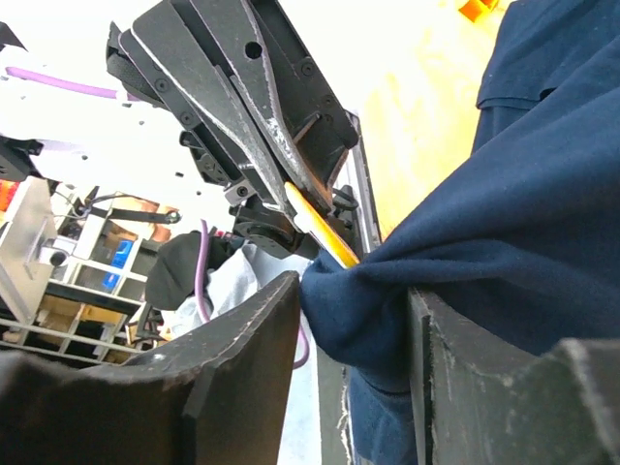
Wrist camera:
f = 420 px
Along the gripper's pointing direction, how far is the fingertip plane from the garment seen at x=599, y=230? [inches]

That'd be 0.7 in.

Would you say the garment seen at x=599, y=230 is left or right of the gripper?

I'm going with right.

